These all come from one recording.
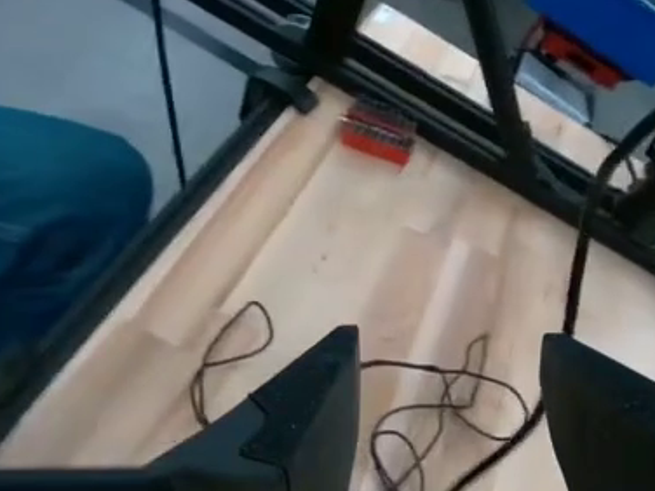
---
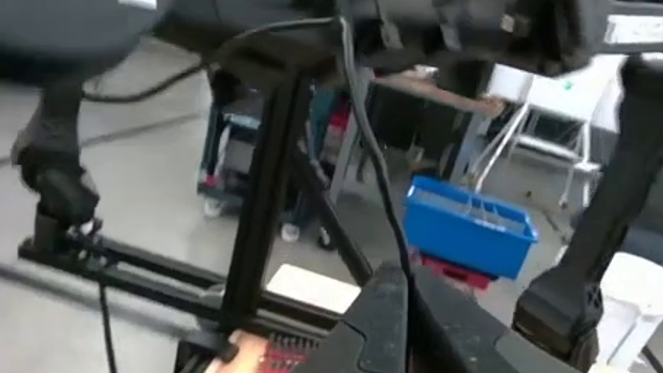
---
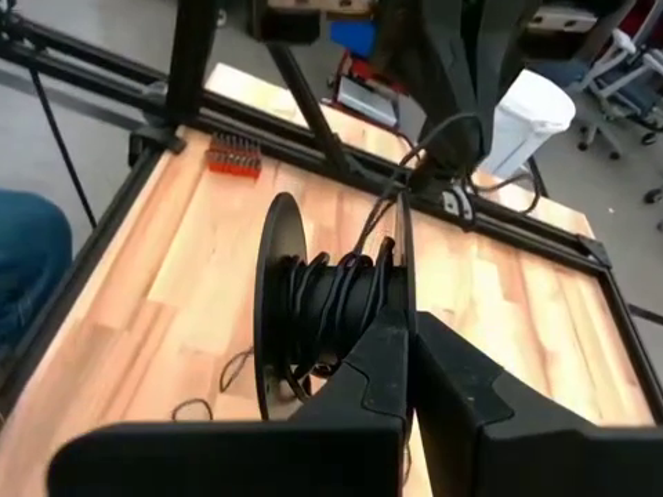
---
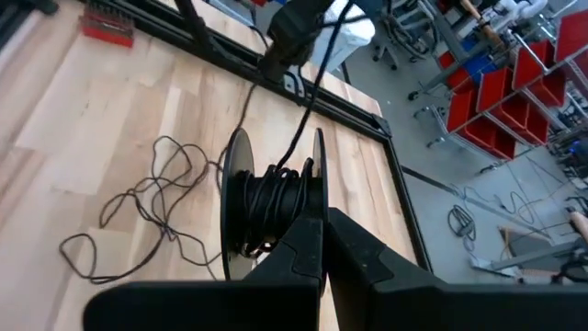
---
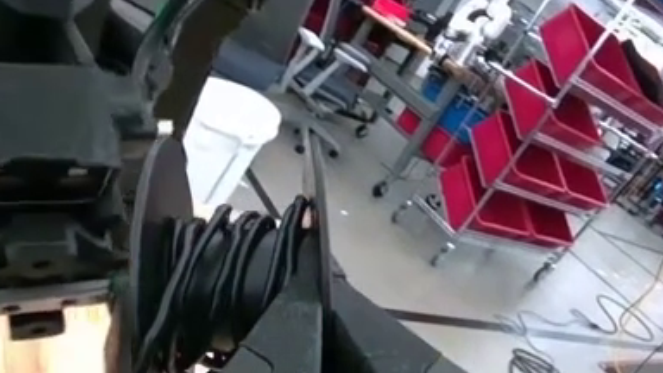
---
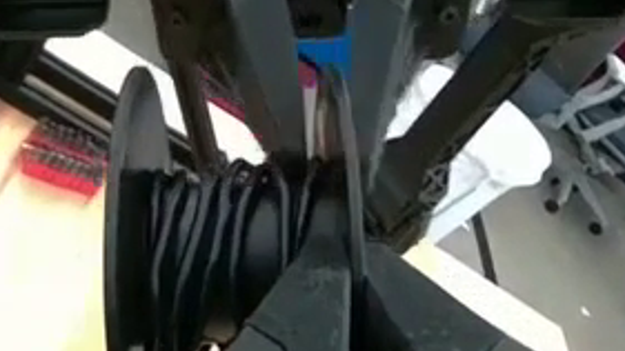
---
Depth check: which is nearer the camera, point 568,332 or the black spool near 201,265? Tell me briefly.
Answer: The black spool near 201,265 is closest.
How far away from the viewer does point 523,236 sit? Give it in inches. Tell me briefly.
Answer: Roughly 125.3 in.
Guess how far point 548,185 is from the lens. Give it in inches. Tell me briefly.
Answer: Roughly 147.7 in.
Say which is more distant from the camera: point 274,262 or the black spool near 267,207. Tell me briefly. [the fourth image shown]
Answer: The black spool near 267,207 is farther.
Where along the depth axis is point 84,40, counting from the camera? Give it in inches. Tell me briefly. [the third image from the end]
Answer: The camera is 16.4 in from point 84,40.
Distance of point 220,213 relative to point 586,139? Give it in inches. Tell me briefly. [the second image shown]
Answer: They're about 139.0 in apart.
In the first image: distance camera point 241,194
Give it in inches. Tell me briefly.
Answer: Estimated at 17.5 in.
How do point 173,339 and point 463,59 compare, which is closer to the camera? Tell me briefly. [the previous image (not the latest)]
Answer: Point 173,339 is nearer the lens.
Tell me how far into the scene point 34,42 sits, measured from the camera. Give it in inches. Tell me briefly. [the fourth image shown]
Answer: I'd estimate 14.7 in.
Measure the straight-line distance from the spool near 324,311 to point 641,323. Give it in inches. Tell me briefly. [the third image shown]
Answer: Somewhere around 98.6 in.
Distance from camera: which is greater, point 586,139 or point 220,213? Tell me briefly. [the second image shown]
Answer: Point 586,139 is the farther one.
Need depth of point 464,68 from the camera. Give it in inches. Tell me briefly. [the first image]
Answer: About 25.2 in.
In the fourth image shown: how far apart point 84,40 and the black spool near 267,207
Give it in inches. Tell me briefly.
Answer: It's about 18.1 in.
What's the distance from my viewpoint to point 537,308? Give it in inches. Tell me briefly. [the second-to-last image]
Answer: I'd say 140.9 in.
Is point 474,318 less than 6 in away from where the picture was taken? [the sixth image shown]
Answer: Yep
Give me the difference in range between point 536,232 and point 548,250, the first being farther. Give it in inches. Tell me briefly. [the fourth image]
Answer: Point 536,232 is farther by 50.8 in.
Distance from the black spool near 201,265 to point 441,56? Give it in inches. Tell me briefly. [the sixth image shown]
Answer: Somewhere around 3.9 in.
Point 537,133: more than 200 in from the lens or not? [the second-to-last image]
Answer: Nope
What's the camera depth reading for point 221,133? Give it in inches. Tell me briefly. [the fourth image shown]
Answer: Close to 18.9 in.
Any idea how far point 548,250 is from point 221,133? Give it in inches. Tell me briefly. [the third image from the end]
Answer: That's roughly 110.7 in.
